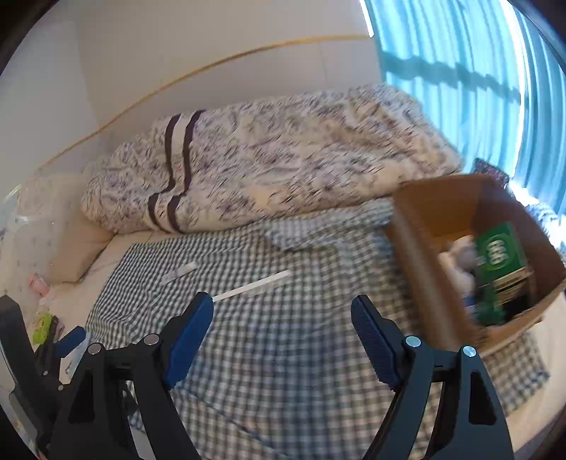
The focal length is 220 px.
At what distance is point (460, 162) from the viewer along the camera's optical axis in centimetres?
51.5

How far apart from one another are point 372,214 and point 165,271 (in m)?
0.563

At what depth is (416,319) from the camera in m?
0.286

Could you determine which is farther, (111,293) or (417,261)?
(111,293)

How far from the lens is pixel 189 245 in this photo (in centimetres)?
60.2

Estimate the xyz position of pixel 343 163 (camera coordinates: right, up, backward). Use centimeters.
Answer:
(16.4, 20.2, -55.6)

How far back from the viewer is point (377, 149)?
0.541 m

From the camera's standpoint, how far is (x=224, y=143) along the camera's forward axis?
0.782 meters

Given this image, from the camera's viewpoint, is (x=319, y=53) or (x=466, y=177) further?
(x=319, y=53)

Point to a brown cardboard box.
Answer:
(417, 248)

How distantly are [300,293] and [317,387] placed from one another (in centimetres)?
18.0

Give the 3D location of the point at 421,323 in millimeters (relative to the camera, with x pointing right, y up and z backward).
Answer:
(211, -130, -267)

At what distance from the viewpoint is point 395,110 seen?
587 mm

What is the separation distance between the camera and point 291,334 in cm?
33.5

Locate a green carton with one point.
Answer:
(499, 251)

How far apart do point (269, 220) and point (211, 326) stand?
309 mm

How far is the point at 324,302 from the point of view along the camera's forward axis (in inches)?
14.52

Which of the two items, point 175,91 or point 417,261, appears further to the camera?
point 175,91

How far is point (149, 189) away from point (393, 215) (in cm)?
84.1

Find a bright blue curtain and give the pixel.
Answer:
(478, 71)
